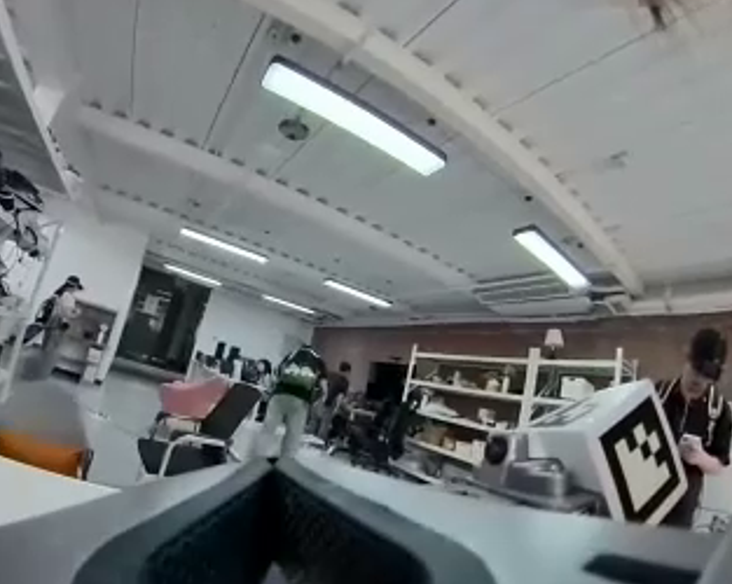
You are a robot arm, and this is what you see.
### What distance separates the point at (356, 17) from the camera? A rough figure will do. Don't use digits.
One hundred fifty-four centimetres

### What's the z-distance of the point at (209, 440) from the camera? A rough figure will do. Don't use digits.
One hundred seventy-three centimetres

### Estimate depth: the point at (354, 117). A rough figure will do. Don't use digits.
One hundred eighty-two centimetres

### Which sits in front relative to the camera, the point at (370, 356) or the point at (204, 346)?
The point at (204, 346)

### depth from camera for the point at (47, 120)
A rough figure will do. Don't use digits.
One hundred seventy-one centimetres

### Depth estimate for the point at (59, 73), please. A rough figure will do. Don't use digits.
One hundred sixty-three centimetres

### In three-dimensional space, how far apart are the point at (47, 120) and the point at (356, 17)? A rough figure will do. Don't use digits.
Two hundred twenty-seven centimetres

